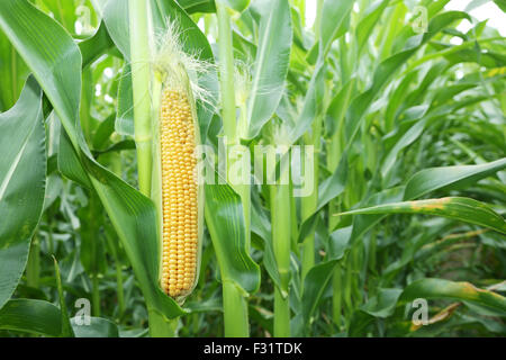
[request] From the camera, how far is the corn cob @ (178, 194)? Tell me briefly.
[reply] The z-distance from the camera to the corn cob @ (178, 194) is 573 millimeters.
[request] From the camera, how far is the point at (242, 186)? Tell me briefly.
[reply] The z-distance from the camera to the point at (242, 186) is 641 millimeters.
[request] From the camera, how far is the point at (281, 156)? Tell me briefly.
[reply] The z-distance from the camera to the point at (281, 156) is 707 millimeters.
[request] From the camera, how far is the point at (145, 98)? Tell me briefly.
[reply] The z-distance from the camera to the point at (145, 98) is 588 millimeters.
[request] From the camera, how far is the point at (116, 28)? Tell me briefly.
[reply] The z-distance from the camera to the point at (116, 28) is 610 millimeters.
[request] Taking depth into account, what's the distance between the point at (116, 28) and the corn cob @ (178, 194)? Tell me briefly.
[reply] As the crow flies, the point at (116, 28) to the corn cob @ (178, 194) is 177 millimeters.
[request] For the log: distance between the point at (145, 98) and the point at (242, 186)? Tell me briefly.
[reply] The point at (145, 98) and the point at (242, 186) are 133 millimeters apart.
